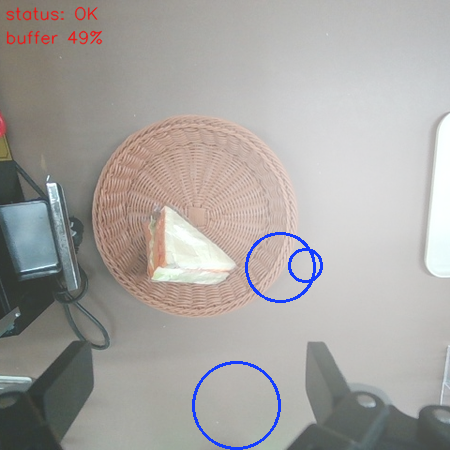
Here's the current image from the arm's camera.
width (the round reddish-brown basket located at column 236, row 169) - 11.4 inches
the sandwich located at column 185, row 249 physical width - 4.7 inches
